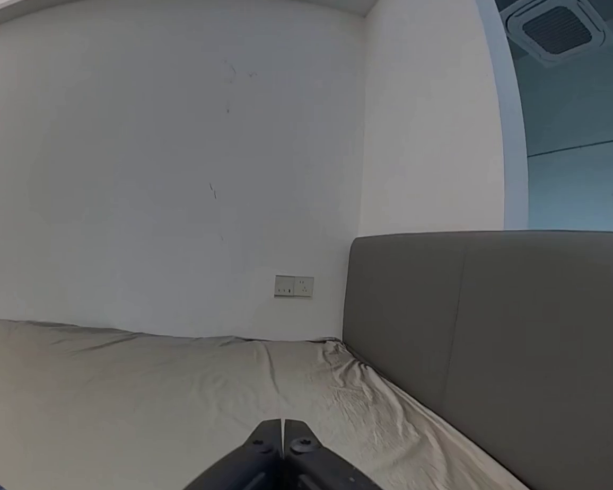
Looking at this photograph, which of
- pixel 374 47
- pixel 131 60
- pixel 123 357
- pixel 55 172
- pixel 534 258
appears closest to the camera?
pixel 534 258

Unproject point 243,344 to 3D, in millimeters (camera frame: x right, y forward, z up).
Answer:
(-265, 1188, -411)

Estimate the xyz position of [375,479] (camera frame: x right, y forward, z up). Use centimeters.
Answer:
(13.6, 43.1, -42.7)

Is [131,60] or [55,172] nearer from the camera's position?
[55,172]

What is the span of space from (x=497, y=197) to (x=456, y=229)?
165mm

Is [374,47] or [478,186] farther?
[374,47]

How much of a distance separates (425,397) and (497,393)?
25.6 centimetres

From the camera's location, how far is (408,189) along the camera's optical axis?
1044mm

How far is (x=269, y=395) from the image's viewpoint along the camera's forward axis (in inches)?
29.66

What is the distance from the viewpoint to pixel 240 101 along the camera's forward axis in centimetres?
128.9

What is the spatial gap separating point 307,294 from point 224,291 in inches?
14.86

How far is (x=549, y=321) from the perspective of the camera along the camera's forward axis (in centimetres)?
41.5

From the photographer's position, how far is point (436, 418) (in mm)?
642

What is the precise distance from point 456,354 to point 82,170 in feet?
5.116

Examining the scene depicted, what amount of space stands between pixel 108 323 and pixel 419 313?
1.250 m

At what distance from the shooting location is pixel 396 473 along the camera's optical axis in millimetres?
450

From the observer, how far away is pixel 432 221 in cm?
89.8

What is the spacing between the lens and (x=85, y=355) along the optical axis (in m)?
0.809

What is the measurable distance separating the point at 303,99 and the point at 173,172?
69.4cm

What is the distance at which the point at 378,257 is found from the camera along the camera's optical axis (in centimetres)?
108.6

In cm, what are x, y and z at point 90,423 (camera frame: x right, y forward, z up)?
(-47.5, 46.2, -37.5)

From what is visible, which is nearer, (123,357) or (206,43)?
(123,357)

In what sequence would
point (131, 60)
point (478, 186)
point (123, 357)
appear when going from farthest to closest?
point (131, 60) → point (123, 357) → point (478, 186)
